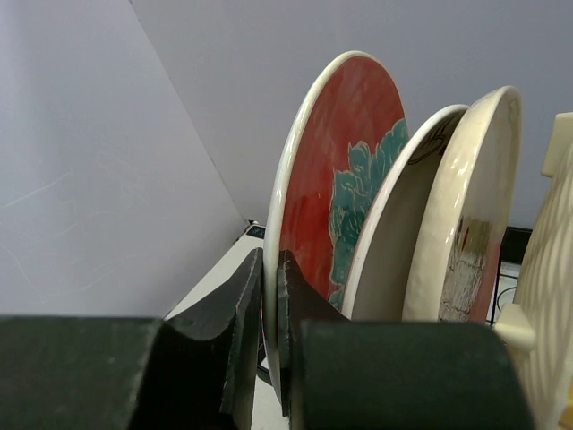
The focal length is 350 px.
How far into the scene is the point at (153, 192), counting from the camera?
Roughly 0.712 m.
The point at (227, 290) — depth?
Roughly 0.099 m.
Tell me how far into the scene the point at (145, 236) sits, measured from the camera.
Roughly 0.713 m.
What's the z-distance of the point at (92, 124) from the camera?
Roughly 0.607 m.
How far is the point at (84, 246) from me, looking through this camera?
Roughly 0.627 m.
depth of the point at (81, 272)
Roughly 0.630 m.
The point at (145, 236) and the point at (286, 223): distance?
Roughly 0.646 m.
